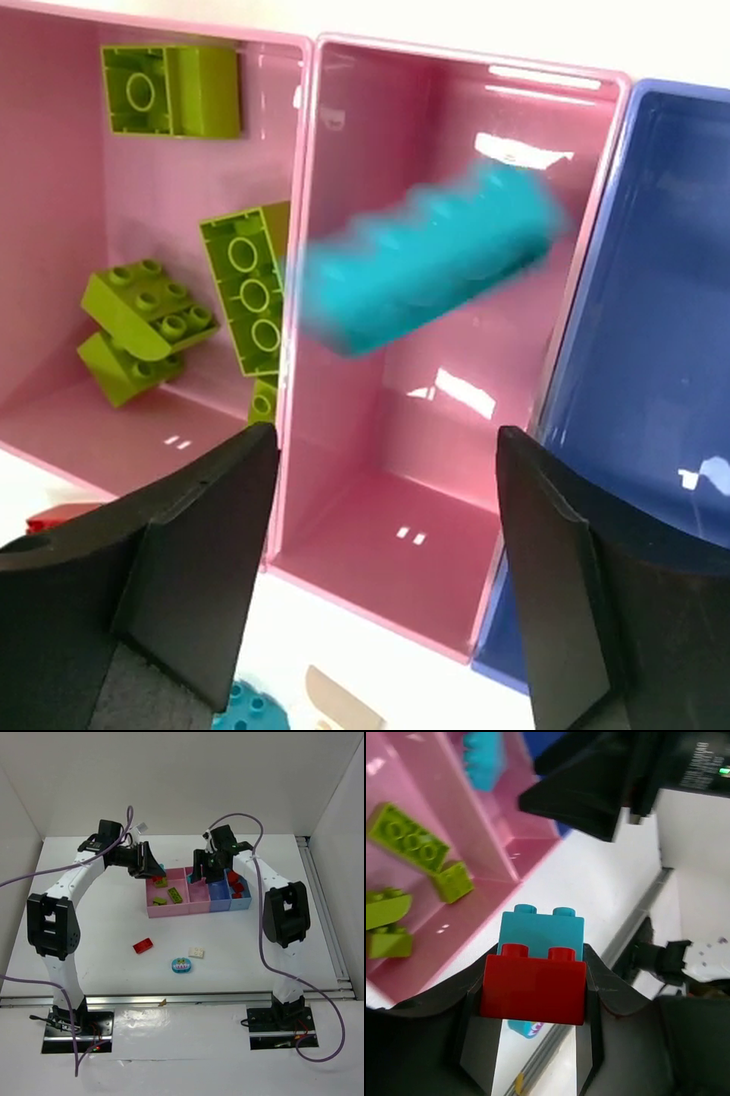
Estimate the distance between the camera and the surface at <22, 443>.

25.2 cm.

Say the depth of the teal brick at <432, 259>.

14.7 cm.

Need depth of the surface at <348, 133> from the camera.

16.2 cm.

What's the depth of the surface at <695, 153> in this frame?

16.9 cm.

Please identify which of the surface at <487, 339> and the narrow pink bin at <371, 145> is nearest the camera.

The narrow pink bin at <371, 145>.

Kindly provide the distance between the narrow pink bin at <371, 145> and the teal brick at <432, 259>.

5.0 cm.

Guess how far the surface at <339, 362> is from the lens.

20.4 cm.

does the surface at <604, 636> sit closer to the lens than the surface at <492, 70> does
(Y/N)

Y.

